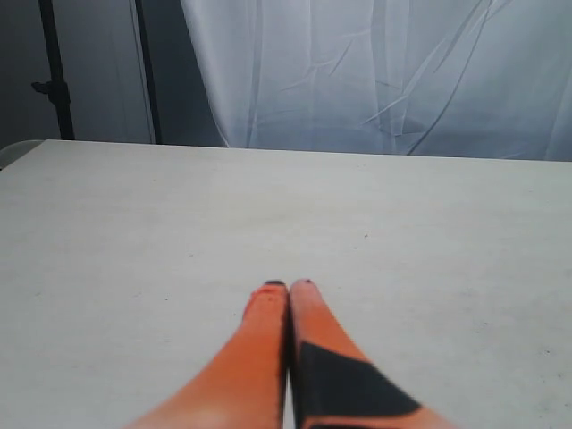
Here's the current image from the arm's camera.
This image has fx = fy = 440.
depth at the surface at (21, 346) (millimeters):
334
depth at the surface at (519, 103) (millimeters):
704
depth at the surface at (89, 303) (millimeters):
376
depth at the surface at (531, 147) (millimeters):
739
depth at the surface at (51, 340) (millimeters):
340
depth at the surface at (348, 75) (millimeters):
701
